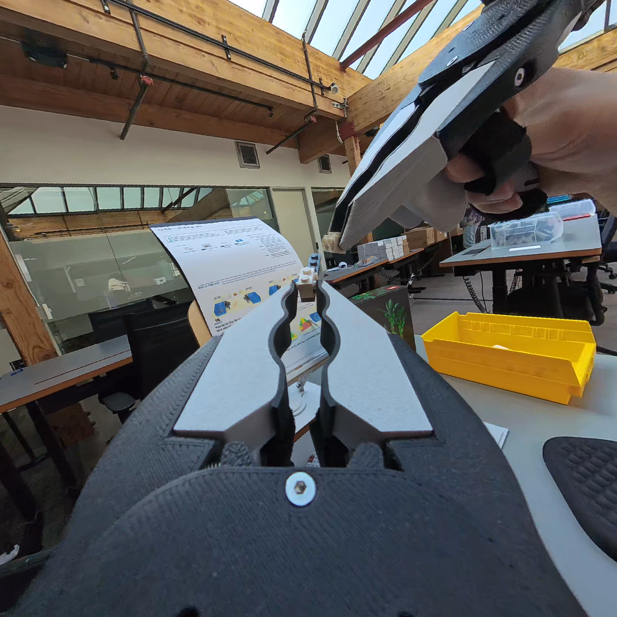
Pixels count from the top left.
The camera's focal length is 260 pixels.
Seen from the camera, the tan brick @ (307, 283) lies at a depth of 5.5 inches.
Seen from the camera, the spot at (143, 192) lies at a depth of 147.0 inches.
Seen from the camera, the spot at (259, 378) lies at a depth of 3.1 inches.
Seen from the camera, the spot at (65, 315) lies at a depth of 121.5 inches.
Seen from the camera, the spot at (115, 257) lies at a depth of 136.0 inches.
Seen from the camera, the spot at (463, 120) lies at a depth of 4.5 inches.
